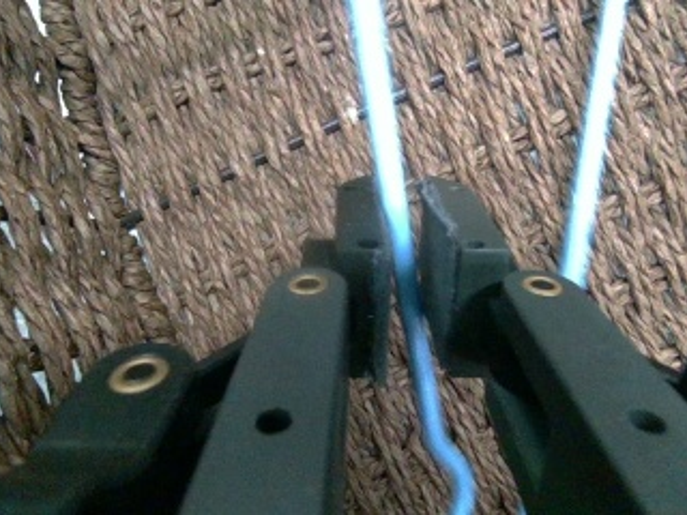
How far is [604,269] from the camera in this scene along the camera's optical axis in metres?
0.131

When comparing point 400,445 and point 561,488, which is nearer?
point 561,488

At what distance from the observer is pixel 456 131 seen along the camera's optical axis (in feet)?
0.435

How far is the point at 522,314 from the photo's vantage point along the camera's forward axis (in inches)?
2.79

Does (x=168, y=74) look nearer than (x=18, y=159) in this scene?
No

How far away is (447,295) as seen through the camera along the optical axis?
0.087 meters

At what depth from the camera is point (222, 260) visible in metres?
0.139

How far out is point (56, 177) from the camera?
120 millimetres

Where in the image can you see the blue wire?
[378, 89]

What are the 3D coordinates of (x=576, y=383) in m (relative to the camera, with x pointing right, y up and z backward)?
(0.029, -0.016, -0.057)

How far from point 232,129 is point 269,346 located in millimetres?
89

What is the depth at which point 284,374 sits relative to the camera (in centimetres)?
6.2

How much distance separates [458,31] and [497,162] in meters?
0.039

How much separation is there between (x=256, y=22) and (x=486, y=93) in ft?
0.228

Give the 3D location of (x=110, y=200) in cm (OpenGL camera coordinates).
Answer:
(-6.8, 1.7, -13.9)

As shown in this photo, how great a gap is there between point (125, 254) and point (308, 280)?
80 mm

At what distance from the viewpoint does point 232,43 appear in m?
0.136

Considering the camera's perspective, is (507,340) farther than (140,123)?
No
